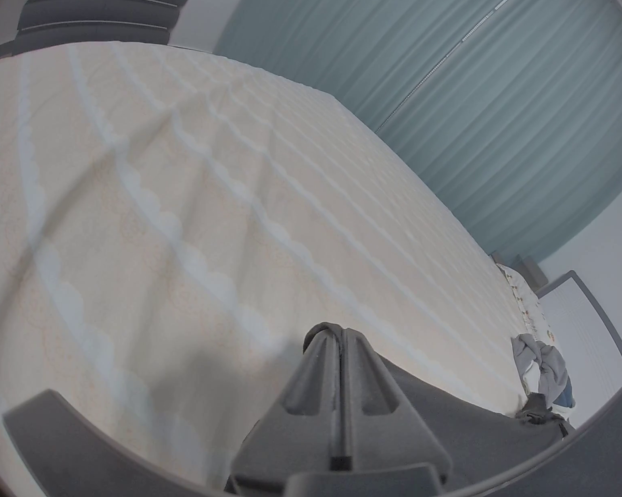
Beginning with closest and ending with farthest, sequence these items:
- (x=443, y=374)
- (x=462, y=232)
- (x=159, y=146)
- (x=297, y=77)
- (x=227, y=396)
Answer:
1. (x=227, y=396)
2. (x=159, y=146)
3. (x=443, y=374)
4. (x=462, y=232)
5. (x=297, y=77)

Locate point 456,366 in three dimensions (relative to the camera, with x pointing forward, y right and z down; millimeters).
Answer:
(220, 186, 164)

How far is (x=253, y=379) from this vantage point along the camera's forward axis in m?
0.112

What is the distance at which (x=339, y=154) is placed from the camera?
1.337 ft

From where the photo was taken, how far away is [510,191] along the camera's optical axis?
3.338 feet

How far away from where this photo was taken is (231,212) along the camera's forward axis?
171mm

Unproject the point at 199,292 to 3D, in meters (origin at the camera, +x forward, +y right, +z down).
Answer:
(0.124, -0.069, 0.028)

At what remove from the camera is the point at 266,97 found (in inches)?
14.70

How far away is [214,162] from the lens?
0.189 m

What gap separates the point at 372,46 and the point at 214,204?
5.018 ft

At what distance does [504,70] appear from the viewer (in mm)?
646

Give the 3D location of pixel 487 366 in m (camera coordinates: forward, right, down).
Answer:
(0.264, 0.299, 0.220)

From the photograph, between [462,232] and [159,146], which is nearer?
[159,146]

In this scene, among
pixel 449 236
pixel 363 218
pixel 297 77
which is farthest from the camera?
pixel 297 77

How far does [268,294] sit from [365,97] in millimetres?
1470

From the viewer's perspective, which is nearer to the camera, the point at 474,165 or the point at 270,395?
the point at 270,395

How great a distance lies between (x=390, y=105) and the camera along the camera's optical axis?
109.7 centimetres

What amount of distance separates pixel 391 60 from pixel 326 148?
47.86 inches

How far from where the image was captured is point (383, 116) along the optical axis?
1153 mm

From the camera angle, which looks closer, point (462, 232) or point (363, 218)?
point (363, 218)

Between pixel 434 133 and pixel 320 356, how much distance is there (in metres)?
1.482

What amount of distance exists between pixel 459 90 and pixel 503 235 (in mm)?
1115

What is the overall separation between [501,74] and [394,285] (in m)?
1.559
